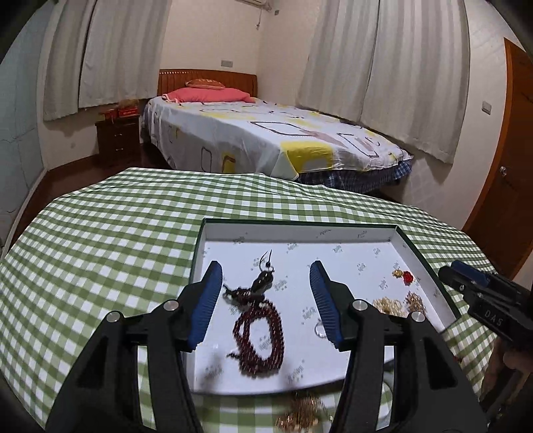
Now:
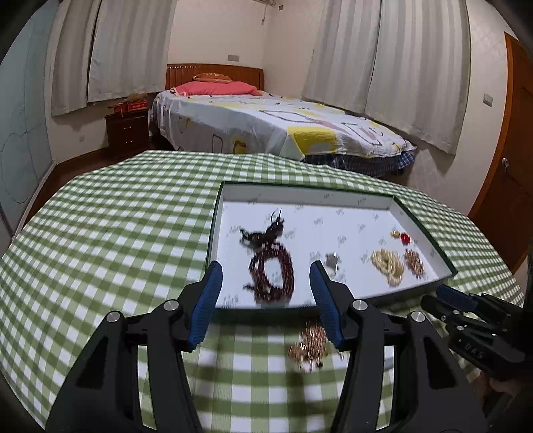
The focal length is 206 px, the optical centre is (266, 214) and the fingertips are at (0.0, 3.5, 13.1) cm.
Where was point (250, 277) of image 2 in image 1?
[235, 343]
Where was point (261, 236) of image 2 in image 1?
[246, 292]
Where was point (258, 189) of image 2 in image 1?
[245, 228]
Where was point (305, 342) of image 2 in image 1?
[294, 412]
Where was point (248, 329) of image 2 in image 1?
[234, 400]
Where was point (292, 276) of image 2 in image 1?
[282, 343]
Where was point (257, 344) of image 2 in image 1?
[244, 416]
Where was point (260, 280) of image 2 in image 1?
[245, 348]
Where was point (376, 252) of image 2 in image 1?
[377, 301]
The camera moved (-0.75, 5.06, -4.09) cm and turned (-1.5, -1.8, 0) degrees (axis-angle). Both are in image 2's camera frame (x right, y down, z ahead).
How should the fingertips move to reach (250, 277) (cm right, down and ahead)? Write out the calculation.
Same point in image 1: (235, 343)
Lens distortion: too large to triangulate
Depth ~ 21.1 cm
Right of the camera ~ -1.7 cm
Down from the camera ~ 6.6 cm
Offset = (right, down, depth) - fingertips = (-1.7, 6.6, 21.1) - (0.0, 3.5, 13.1) = (-1.7, 3.1, 8.0) cm
Between the fingers? no
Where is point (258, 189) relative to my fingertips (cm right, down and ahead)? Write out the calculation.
Same point in image 1: (245, 228)
Lens distortion: small
With the camera's turn undone = (245, 228) rotated by (1.5, 1.8, 0) degrees = (252, 223)
Disparity in y = 223 - 189 = 34 px
Pixels from centre = 223 - 214 = 9 px
Depth = (focal length * move down - pixels from centre * move ahead) / disparity = (206 * 5.06 - 9 * (-4.09)) / 34 = (1042.36 - (-36.81)) / 34 = 1079.17 / 34 = 31.7 cm
Right of the camera = (x - centre x) * depth / focal length = (258 - 266) * 31.7 / 206 = -1.2 cm
Down from the camera = (y - centre y) * depth / focal length = (189 - 214) * 31.7 / 206 = -3.8 cm
Offset = (right, down, depth) - fingertips = (-1.2, -3.8, 31.7) - (0.0, 3.5, 13.1) = (-1.2, -7.3, 18.6) cm
Between the fingers? no
